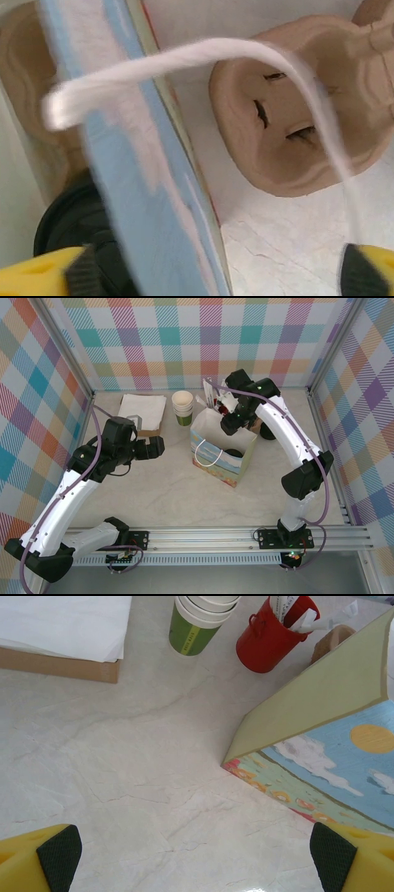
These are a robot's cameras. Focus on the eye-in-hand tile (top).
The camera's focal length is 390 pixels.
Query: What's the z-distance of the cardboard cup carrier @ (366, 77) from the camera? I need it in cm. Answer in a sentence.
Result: The cardboard cup carrier @ (366, 77) has a depth from the camera of 23.5 cm.
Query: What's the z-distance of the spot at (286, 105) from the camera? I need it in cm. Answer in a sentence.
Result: The spot at (286, 105) has a depth from the camera of 27.8 cm.
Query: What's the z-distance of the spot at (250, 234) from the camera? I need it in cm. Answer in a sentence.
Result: The spot at (250, 234) has a depth from the camera of 34.9 cm.
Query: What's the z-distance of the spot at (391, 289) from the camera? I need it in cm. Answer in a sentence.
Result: The spot at (391, 289) has a depth from the camera of 6.8 cm.
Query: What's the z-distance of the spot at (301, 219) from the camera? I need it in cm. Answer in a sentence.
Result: The spot at (301, 219) has a depth from the camera of 34.8 cm.
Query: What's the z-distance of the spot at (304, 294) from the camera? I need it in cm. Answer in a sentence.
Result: The spot at (304, 294) has a depth from the camera of 36.4 cm.
